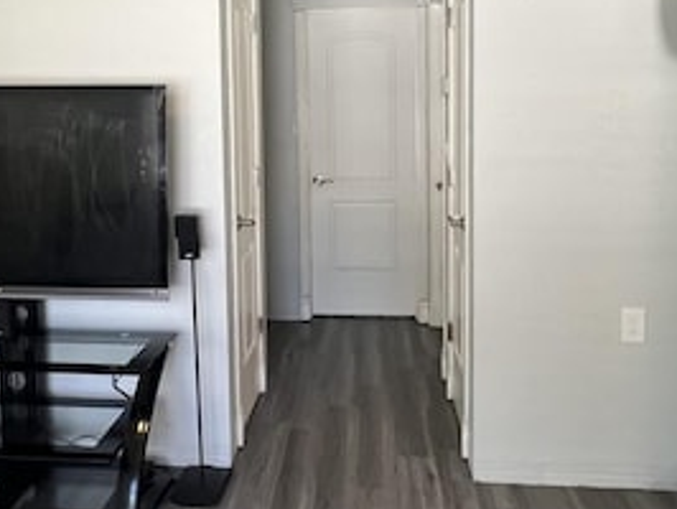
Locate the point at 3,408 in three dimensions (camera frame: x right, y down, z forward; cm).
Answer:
(-122, 54, 248)

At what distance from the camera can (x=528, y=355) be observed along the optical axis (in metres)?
2.64

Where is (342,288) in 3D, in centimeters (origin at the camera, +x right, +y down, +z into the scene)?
(1, 19, 466)

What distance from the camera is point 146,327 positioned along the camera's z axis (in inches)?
106

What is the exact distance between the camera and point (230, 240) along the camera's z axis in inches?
105

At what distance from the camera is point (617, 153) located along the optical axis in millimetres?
2457

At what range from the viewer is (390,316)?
15.3ft

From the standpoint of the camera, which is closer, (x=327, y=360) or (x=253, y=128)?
(x=253, y=128)

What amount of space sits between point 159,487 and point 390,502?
33.7 inches

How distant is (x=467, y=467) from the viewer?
112 inches

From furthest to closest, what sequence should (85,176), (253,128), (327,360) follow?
(327,360) → (253,128) → (85,176)

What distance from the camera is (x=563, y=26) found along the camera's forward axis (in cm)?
238

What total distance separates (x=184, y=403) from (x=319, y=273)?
78.1 inches

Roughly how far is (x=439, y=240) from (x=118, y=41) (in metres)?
2.50

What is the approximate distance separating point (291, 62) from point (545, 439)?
272cm

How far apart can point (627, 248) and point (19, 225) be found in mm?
2200

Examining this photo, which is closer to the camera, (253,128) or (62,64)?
(62,64)

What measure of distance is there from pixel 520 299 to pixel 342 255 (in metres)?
2.11

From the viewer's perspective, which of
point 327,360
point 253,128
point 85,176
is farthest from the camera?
point 327,360

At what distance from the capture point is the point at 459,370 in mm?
3147

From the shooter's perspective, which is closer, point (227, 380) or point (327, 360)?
point (227, 380)

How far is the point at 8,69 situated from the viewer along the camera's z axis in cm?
251

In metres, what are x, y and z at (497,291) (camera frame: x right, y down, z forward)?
(0.58, 0.11, 2.59)
